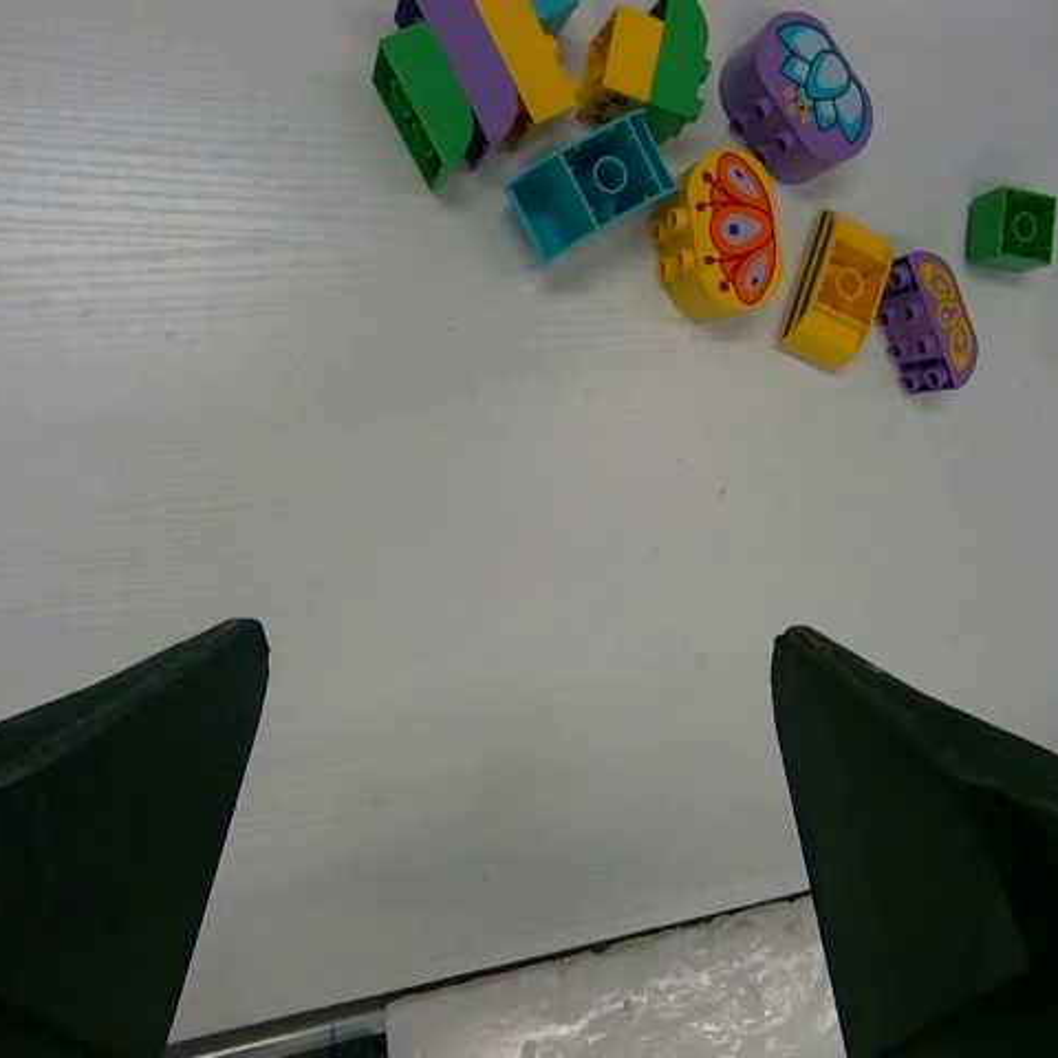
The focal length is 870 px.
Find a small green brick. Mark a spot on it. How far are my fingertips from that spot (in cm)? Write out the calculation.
Where the fingertips would meet: pixel (512, 640), depth: about 14.9 cm
Small green brick: pixel (1010, 221), depth: about 39.0 cm
Forward = object depth - fingertip depth = 39.0 - 14.9 = 24.1 cm
Right of the fingertips: about 21.9 cm
Down from the fingertips: about -16.4 cm
Straight-line distance = sqrt(forward^2 + right^2 + down^2) = sqrt(24.1^2 + 21.9^2 + (-16.4)^2) = 36.5 cm
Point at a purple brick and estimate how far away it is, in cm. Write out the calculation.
Location: (796, 104)
Edges: (737, 136), (850, 64)
Apparent size = sqrt((850 - 737)^2 + (136 - 64)^2) = 134 px
Actual size: about 5.1 cm
Distance from the camera = focal length * actual size / apparent size = 870 * 5.1 / 134 = 33.1 cm
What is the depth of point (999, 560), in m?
0.426
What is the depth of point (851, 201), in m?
0.387
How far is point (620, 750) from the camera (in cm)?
37.2
